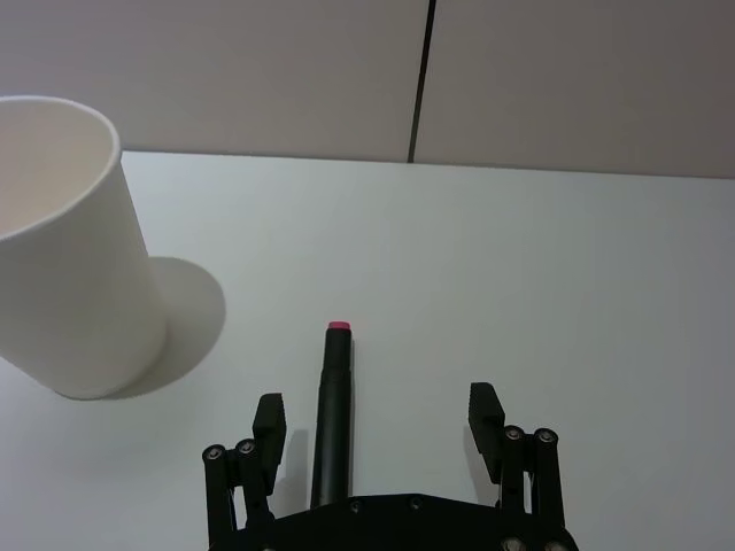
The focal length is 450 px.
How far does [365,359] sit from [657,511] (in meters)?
0.165

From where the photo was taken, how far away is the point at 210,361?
0.841 ft

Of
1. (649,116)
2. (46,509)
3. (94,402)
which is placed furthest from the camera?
(649,116)

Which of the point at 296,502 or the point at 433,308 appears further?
the point at 433,308

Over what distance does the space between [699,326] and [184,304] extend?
0.327m

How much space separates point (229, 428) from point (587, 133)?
32.3cm

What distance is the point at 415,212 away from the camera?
13.17 inches

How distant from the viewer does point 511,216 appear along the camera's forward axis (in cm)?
33.8

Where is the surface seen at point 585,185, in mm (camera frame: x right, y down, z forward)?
(177, -73, 362)

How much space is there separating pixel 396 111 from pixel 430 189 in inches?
2.48

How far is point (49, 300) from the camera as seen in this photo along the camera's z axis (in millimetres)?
168

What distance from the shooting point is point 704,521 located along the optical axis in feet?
0.724

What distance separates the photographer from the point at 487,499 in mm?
221

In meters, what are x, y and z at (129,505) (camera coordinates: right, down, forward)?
(-0.110, 0.108, 0.210)

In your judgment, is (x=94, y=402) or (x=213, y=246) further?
(x=213, y=246)

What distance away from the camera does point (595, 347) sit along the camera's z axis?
0.277 metres

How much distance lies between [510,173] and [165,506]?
322 mm

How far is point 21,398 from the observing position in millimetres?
236

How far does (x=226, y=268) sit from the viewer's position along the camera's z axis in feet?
0.971

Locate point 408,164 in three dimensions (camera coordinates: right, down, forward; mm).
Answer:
(35, -89, 363)

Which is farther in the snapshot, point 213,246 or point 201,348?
point 213,246

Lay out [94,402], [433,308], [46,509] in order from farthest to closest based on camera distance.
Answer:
[433,308], [94,402], [46,509]

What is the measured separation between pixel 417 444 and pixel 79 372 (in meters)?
0.170
